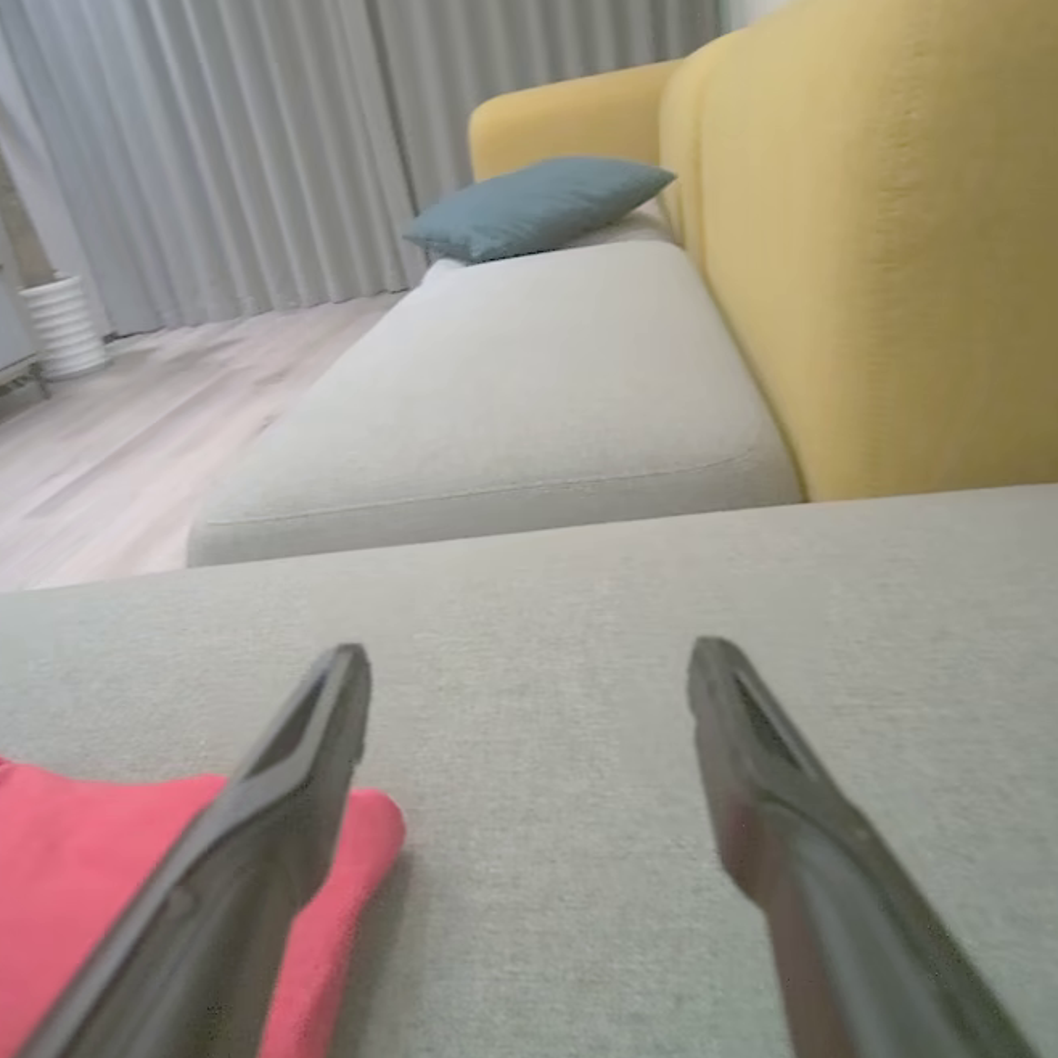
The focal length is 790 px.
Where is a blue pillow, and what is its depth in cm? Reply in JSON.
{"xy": [549, 203], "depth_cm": 163.1}
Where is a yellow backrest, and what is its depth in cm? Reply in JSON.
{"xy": [1020, 158], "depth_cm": 44.9}
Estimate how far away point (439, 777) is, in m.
0.304
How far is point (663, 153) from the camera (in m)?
2.276
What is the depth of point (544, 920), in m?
0.246
